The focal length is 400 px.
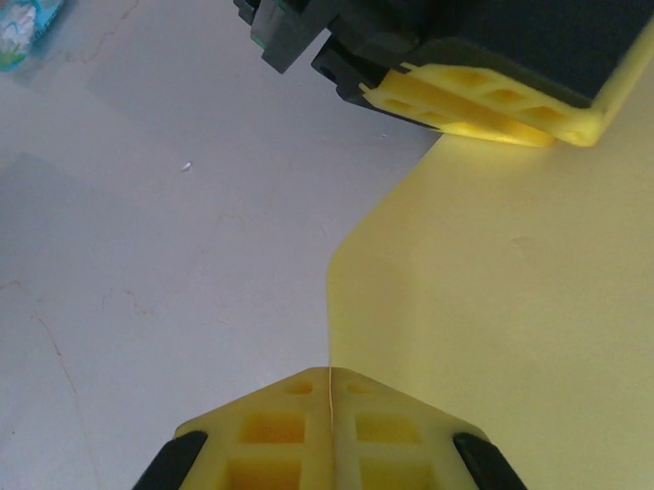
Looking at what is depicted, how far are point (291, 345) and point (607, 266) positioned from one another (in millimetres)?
103

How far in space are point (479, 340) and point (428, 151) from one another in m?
0.070

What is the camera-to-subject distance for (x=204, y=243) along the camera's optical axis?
18.1cm

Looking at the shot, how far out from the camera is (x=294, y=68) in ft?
0.631

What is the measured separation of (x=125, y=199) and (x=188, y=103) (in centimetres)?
6.3

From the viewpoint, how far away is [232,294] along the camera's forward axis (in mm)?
166

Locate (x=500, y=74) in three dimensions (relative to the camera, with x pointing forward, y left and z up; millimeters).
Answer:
(77, -34, 33)

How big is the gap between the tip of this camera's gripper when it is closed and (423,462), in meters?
0.038

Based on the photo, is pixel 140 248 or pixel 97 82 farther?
pixel 97 82

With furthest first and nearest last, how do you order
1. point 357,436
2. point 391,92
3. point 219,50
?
point 219,50
point 391,92
point 357,436

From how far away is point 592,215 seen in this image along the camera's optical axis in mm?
119

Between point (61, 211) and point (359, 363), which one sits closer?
point (359, 363)

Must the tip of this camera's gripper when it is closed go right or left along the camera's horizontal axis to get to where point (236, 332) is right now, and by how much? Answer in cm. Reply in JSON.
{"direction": "left", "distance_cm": 3.6}

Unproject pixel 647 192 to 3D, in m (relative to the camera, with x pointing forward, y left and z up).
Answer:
(0.115, -0.093, 0.015)

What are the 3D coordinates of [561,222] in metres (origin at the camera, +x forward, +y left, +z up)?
(0.122, -0.072, 0.007)

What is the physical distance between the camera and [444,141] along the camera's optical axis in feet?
0.482

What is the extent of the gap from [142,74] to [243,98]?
9.4 cm

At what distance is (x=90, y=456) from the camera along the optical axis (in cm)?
17.0

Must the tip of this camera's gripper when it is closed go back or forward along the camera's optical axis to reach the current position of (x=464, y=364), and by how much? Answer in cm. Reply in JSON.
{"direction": "forward", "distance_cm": 2.7}

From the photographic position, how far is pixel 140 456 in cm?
15.9

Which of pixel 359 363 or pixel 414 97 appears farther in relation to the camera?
pixel 359 363

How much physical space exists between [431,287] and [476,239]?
0.021 meters

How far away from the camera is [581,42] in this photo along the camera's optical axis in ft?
0.248

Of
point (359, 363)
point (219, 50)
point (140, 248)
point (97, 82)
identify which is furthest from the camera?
point (97, 82)

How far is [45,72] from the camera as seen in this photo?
12.20 inches

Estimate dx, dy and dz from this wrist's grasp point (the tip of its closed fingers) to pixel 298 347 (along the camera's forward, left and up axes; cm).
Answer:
(5.2, 1.1, -0.4)

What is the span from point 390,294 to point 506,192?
51 millimetres
